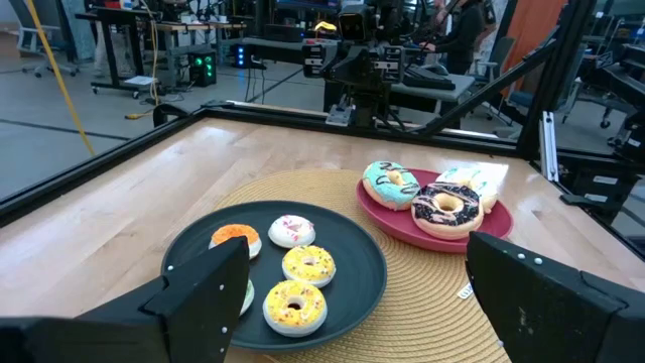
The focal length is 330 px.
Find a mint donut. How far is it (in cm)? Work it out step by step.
Position in the image: (391, 184)
Endpoints: (364, 170), (414, 197)
Apparent size = √((414 - 364)² + (197 - 170)²) = 57 px
Actual size ≈ 7.5 cm
Depth = focal length × actual size / apparent size = 330 × 7.5 / 57 = 43.4 cm
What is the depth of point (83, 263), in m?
0.300
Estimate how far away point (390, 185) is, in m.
0.429
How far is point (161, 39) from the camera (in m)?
4.004
